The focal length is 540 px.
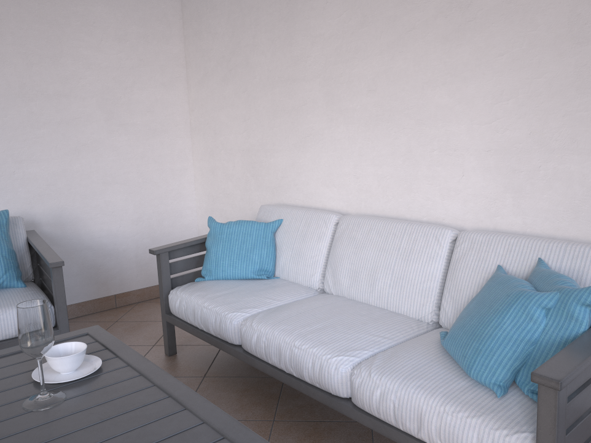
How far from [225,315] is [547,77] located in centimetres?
163

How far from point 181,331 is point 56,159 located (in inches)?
53.6

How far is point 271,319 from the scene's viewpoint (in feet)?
7.50

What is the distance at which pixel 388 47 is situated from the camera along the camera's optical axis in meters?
2.53

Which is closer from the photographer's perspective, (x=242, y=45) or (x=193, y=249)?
(x=193, y=249)

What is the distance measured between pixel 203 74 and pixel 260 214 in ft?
4.16

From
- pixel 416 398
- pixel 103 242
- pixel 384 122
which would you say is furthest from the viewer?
pixel 103 242

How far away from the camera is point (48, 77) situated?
340 centimetres

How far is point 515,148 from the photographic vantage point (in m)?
2.12

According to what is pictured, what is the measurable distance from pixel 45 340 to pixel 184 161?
271 centimetres

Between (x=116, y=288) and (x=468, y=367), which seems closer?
(x=468, y=367)

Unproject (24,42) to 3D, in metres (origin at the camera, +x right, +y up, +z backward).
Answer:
(-1.64, 1.09, -3.30)

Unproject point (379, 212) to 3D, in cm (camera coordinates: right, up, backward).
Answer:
(42, 4, -272)

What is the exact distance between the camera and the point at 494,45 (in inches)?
84.0

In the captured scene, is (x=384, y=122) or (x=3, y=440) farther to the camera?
(x=384, y=122)

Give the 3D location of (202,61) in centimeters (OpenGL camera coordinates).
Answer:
(-65, 112, -380)

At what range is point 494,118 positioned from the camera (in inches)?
85.7

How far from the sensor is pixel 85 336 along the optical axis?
200 centimetres

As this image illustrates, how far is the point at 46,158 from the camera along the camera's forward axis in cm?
344

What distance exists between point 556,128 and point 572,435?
1.12 meters

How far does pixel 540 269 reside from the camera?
1772 mm

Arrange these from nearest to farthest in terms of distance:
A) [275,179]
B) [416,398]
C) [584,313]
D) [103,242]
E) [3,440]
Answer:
[3,440] → [584,313] → [416,398] → [275,179] → [103,242]

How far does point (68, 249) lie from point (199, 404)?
2490 mm
